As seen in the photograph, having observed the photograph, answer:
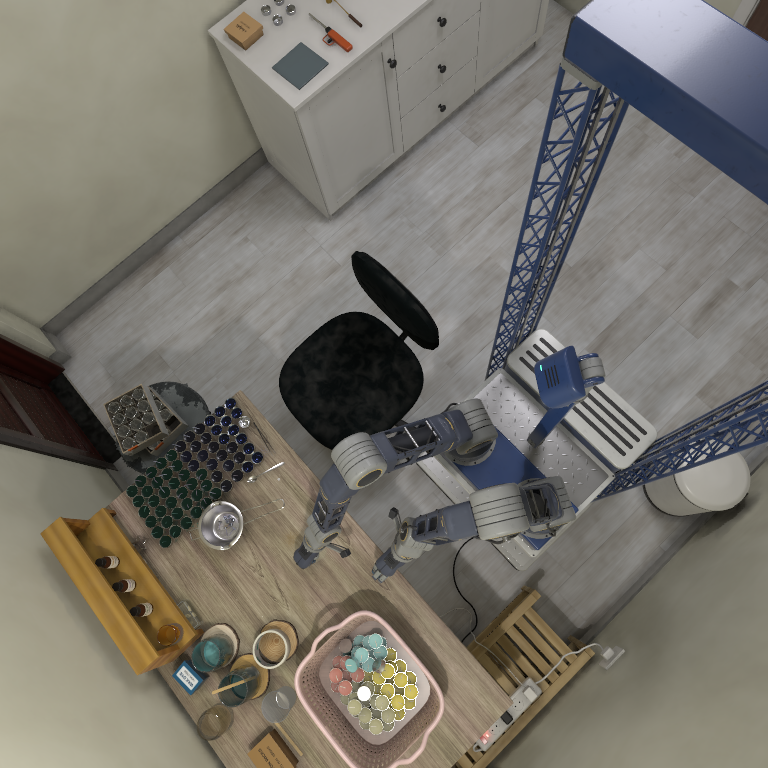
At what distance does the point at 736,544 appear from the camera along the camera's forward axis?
1847 millimetres

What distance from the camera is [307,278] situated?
111.10 inches

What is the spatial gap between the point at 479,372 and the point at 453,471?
0.979 metres

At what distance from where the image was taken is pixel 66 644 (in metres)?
1.457

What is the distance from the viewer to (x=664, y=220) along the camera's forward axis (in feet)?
8.958

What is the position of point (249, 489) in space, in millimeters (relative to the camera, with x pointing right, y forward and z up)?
(-409, 1809, -321)

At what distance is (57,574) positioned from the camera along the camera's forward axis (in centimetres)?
165.4

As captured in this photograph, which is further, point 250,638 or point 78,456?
point 78,456

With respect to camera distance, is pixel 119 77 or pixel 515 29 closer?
pixel 119 77

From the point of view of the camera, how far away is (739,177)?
67.3 cm

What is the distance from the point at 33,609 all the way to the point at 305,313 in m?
1.660

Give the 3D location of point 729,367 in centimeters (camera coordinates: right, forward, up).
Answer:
(146.3, 251.9, 7.0)

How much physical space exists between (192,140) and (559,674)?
2.567m

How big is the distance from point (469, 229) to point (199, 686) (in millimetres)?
2157

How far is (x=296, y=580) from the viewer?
5.652 ft

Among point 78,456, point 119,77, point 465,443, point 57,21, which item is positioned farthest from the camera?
point 78,456

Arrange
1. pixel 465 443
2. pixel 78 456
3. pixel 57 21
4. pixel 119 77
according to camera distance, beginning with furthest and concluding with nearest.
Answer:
pixel 78 456 > pixel 119 77 > pixel 57 21 > pixel 465 443

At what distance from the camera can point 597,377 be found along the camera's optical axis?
1.032 meters

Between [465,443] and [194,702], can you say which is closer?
[465,443]

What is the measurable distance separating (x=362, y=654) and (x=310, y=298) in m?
1.662

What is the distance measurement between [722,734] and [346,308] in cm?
208.9

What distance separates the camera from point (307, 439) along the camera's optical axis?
2.607 meters

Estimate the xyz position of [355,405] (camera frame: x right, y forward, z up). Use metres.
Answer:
(-0.103, 2.149, -0.078)
